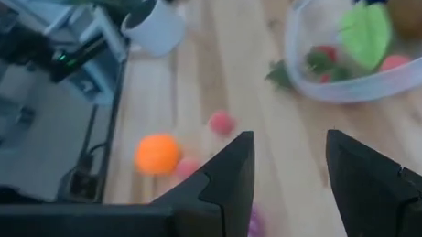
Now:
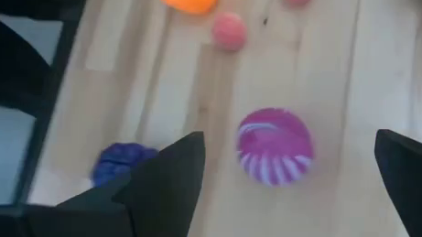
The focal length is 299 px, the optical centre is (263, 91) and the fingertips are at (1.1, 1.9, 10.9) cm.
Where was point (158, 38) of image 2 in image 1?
[151, 193]
